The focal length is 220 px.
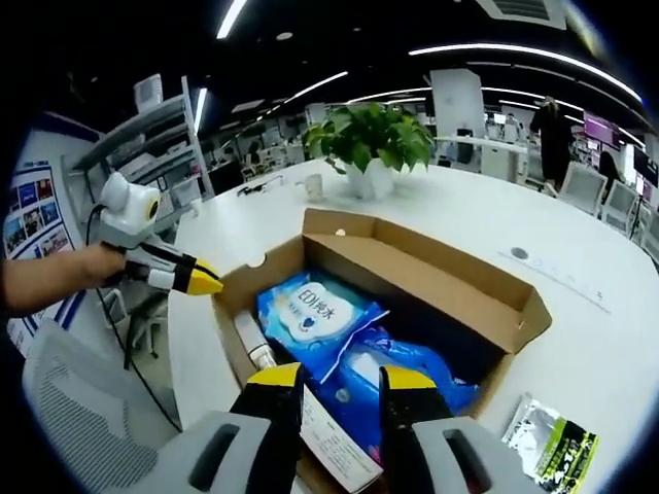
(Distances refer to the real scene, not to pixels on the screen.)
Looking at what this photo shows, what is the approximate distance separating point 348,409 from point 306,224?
0.805ft

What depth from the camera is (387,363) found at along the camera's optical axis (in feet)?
0.55

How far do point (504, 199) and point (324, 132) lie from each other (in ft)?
1.95

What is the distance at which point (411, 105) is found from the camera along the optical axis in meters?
4.60

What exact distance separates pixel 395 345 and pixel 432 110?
622.7cm

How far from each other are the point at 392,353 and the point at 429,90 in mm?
6476

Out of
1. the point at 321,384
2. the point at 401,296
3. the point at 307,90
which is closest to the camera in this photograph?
the point at 321,384

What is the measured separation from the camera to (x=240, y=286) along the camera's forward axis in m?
0.27

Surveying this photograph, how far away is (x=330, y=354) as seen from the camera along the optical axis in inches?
7.33

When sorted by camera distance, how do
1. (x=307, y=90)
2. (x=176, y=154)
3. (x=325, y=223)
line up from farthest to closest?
(x=307, y=90), (x=176, y=154), (x=325, y=223)

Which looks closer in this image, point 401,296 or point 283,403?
point 283,403

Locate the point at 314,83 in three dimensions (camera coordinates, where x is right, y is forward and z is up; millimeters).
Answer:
(-648, 4216, 4703)

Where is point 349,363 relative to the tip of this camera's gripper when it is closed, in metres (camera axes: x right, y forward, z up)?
(-0.003, 0.043, -0.029)

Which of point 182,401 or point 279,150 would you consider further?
point 279,150

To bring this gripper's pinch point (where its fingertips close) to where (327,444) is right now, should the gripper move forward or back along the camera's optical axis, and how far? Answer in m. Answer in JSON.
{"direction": "back", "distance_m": 0.018}

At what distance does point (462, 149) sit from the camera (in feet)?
11.37

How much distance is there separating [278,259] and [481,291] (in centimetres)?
28.5

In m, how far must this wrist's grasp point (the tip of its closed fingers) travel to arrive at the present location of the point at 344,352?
0.06

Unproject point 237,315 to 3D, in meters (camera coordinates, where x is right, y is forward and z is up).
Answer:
(-0.144, 0.278, -0.073)

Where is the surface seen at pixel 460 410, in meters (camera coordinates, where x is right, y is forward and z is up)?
(0.089, 0.115, -0.107)

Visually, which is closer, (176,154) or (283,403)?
(283,403)

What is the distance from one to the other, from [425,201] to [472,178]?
1.247 ft

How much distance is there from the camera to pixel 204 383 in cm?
21.9

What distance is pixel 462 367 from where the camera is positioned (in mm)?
147

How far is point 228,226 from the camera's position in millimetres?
681

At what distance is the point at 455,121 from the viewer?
385.8 centimetres

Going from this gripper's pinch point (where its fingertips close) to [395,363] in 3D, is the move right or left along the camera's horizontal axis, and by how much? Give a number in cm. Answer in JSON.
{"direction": "right", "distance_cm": 3.6}
